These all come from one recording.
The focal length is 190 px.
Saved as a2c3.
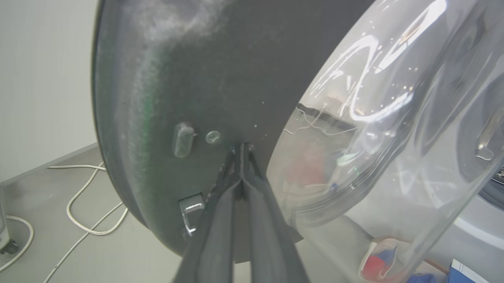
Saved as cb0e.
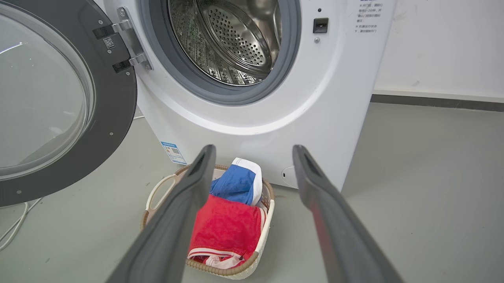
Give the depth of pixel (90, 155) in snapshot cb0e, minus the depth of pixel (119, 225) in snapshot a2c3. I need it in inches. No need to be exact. -5
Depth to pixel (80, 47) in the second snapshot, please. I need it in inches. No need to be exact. 14
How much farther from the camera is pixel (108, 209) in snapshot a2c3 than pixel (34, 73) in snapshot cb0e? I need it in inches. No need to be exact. 11
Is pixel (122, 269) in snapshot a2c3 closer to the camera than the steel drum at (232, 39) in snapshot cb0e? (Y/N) Y
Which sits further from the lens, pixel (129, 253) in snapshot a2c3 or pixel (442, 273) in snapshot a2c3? pixel (129, 253) in snapshot a2c3
